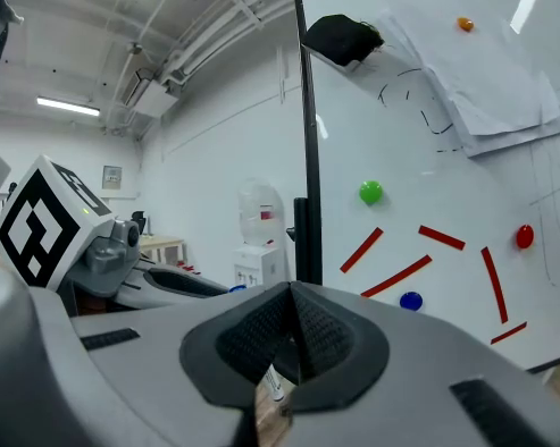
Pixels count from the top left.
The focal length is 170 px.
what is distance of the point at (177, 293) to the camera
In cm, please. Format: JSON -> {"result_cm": 11.3}
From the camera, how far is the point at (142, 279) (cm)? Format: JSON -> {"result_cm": 10.8}
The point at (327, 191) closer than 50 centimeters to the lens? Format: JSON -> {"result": true}
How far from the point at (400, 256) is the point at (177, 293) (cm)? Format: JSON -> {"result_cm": 24.0}
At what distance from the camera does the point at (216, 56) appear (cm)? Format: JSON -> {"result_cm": 176.5}
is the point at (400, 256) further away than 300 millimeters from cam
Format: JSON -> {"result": false}
